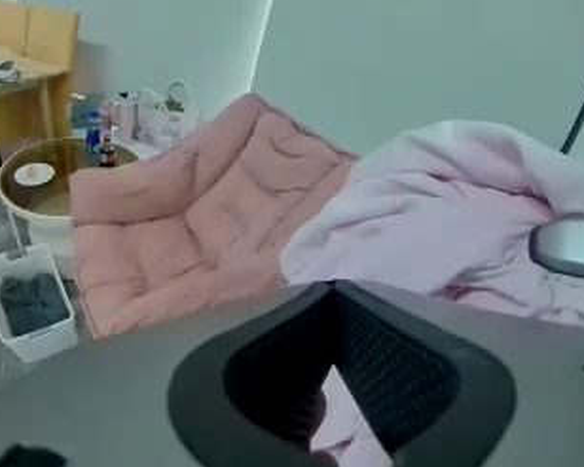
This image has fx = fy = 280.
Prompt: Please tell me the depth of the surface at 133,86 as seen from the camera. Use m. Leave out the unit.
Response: 1.376

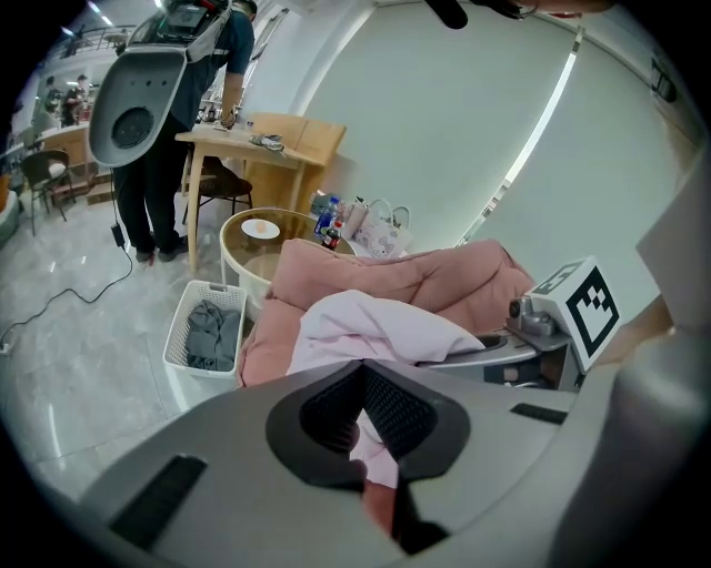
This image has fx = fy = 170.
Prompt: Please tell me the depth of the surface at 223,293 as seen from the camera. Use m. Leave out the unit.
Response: 0.610

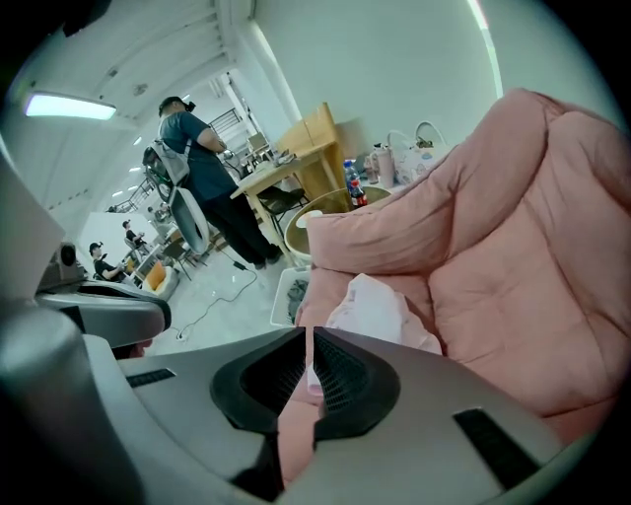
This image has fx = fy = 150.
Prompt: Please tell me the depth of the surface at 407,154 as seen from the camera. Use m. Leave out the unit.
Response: 0.584

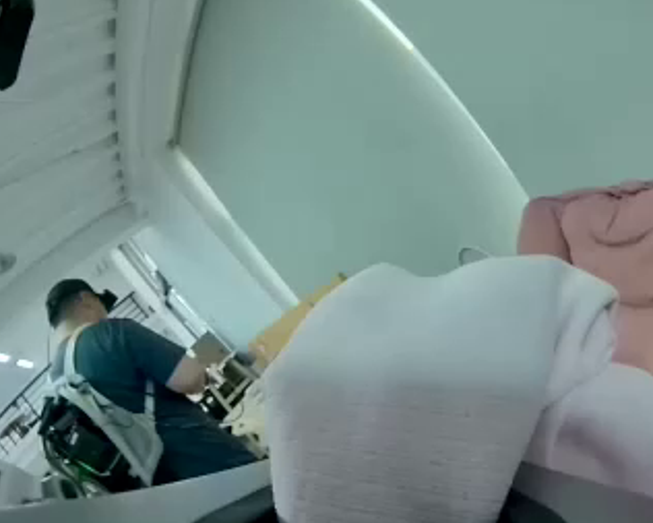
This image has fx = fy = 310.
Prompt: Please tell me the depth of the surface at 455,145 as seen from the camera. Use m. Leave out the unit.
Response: 1.102

